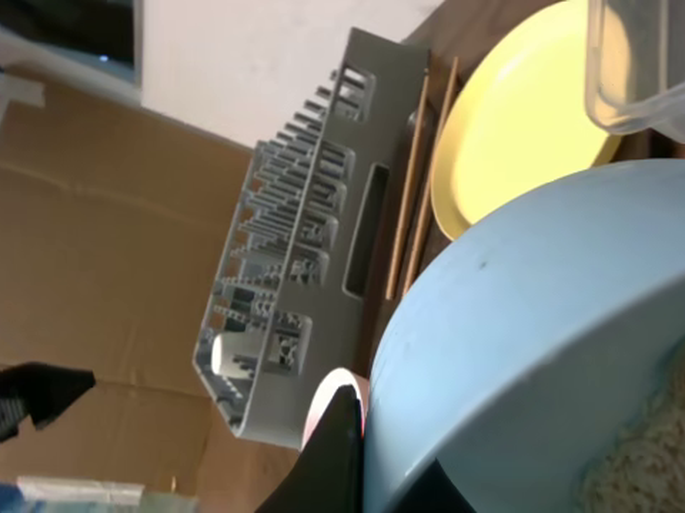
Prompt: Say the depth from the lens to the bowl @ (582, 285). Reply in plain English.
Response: The distance between the camera and the bowl @ (582, 285) comes out to 5.9 cm.

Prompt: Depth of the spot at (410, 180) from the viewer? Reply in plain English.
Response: In this image, the depth of the spot at (410, 180) is roughly 47.1 cm.

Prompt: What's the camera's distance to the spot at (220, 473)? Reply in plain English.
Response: From where the picture was taken, the spot at (220, 473) is about 87.5 cm away.

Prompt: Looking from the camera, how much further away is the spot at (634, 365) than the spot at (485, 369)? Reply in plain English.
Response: The depth gap between the spot at (485, 369) and the farther spot at (634, 365) is 5.3 cm.

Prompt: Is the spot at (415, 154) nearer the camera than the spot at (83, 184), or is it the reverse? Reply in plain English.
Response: The spot at (415, 154) and the spot at (83, 184) differ in depth, and the closer of them is the spot at (415, 154).

